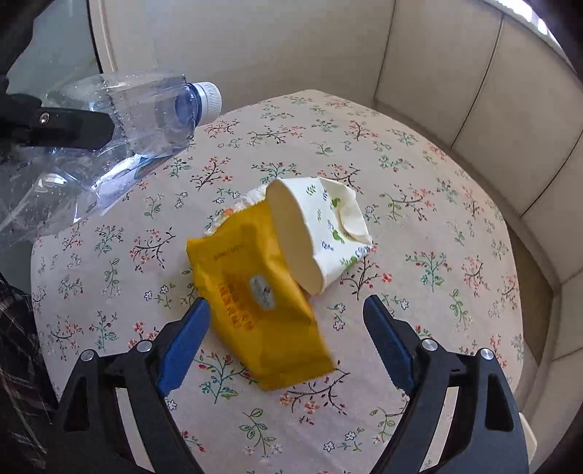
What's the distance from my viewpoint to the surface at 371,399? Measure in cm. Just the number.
13.5
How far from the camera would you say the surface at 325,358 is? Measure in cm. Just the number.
13.4
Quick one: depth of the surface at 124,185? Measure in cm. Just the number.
9.1
